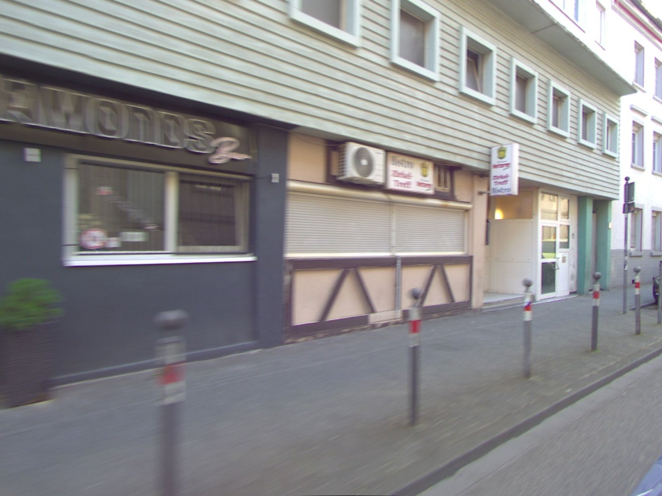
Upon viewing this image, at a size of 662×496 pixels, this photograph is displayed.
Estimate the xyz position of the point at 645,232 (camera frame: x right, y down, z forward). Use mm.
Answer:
(12103, -563, 15197)

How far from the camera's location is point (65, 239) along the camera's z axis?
164 inches

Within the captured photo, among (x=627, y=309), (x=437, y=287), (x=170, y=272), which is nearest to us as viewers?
(x=170, y=272)

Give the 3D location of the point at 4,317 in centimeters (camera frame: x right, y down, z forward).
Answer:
(-283, 58, 373)

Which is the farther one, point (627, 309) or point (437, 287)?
point (627, 309)

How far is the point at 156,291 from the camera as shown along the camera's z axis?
15.4ft

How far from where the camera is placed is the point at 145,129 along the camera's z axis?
4.52 meters

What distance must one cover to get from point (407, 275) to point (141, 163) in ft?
15.3

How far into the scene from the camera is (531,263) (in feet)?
35.7

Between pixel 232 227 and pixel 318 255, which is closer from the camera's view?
pixel 232 227

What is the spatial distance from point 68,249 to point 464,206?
6806 millimetres

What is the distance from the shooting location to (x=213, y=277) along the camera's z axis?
510 cm

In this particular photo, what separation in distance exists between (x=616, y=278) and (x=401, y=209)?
10828 mm

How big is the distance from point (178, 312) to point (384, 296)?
3.43 m

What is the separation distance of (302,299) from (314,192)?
1.51 meters

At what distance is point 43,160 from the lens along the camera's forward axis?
13.2ft

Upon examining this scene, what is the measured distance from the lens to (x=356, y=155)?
614 centimetres

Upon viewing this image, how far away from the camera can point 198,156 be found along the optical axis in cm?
485

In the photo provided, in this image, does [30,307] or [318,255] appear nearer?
[30,307]

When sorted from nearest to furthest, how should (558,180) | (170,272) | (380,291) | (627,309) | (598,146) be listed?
1. (170,272)
2. (380,291)
3. (627,309)
4. (558,180)
5. (598,146)

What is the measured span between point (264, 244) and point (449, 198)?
13.8 feet

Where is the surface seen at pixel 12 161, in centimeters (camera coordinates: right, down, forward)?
(-292, -77, 392)

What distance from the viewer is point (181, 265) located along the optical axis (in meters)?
4.90
